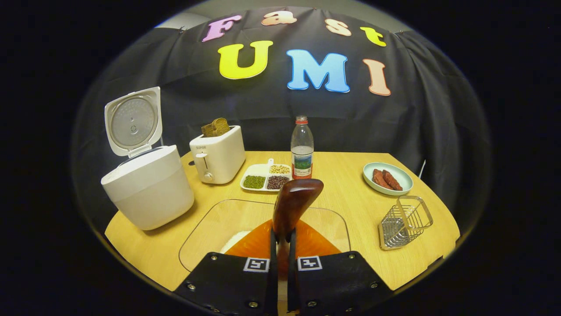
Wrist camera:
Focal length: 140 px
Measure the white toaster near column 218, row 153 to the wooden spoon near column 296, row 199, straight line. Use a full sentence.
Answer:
The Euclidean distance from the white toaster near column 218, row 153 to the wooden spoon near column 296, row 199 measures 36.9cm.
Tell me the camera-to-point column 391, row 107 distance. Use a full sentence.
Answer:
Point column 391, row 107 sits 62.8cm from the camera.
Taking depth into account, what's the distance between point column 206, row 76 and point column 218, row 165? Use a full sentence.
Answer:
distance from point column 206, row 76 to point column 218, row 165 is roughly 67.8cm
